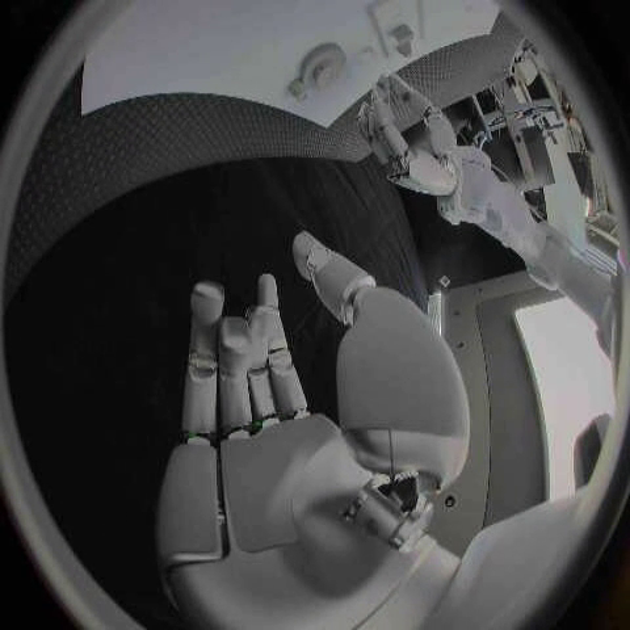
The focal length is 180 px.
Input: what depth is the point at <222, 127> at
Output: Approximately 16 cm
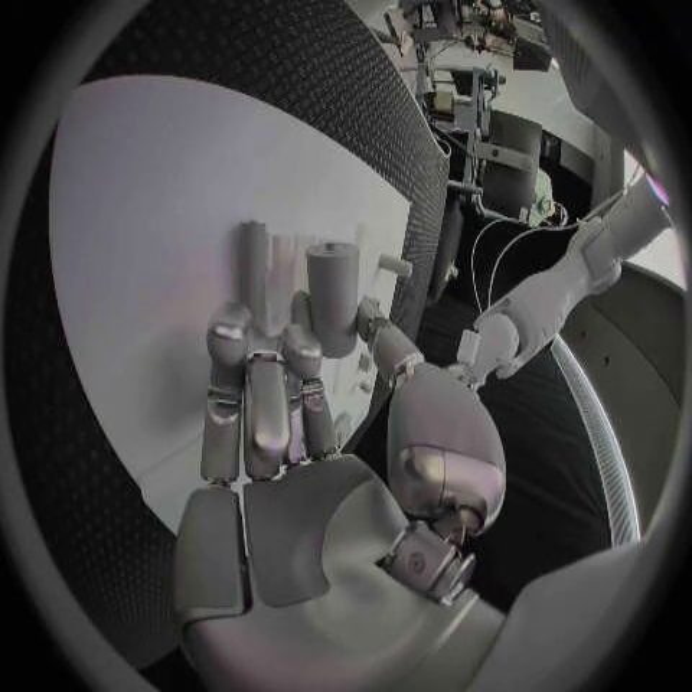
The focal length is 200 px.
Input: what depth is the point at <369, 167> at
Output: Approximately 18 cm
